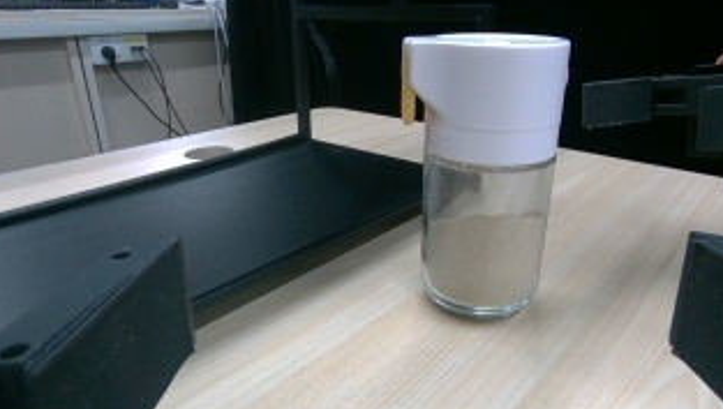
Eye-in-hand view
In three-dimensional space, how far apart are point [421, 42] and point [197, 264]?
The Euclidean distance from point [421, 42] to point [197, 264] measures 18.2 cm.

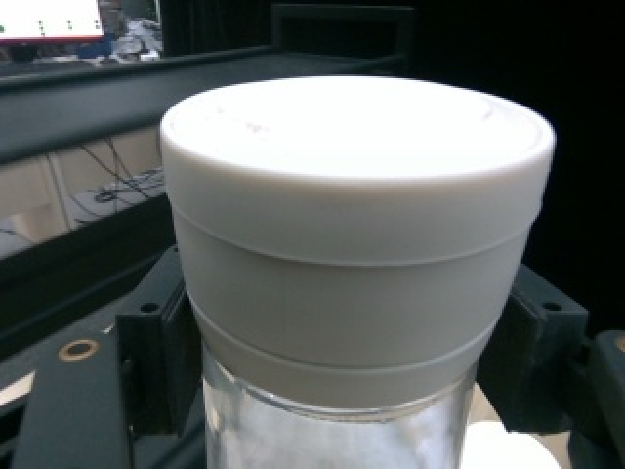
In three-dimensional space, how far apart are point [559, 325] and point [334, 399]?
The Euclidean distance from point [559, 325] to point [334, 399] measures 4.2 cm.

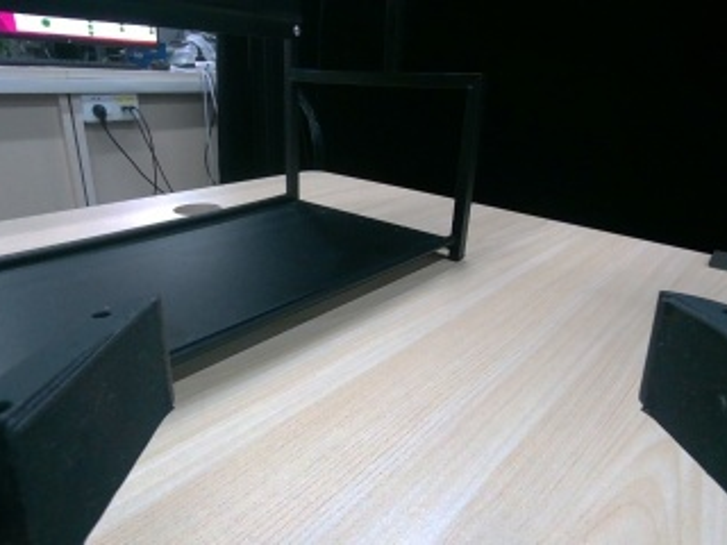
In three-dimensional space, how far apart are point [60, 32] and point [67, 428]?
The Euclidean distance from point [60, 32] to point [67, 428] measures 212.5 cm.

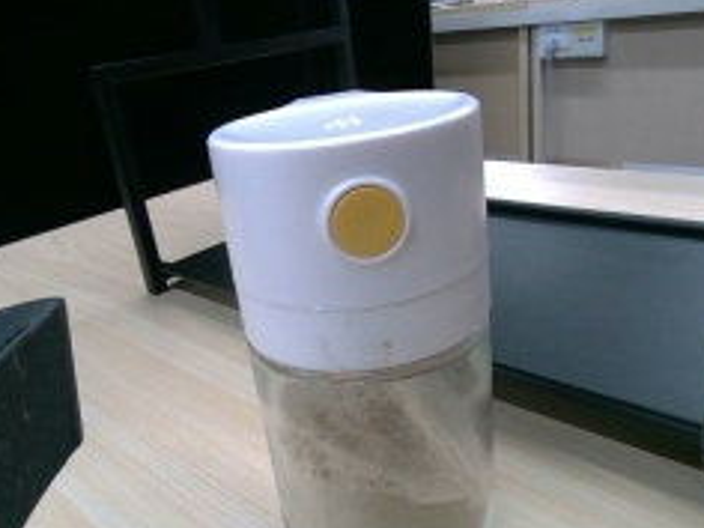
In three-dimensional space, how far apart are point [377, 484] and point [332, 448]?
The Euclidean distance from point [377, 484] to point [332, 448] measures 1.4 cm.

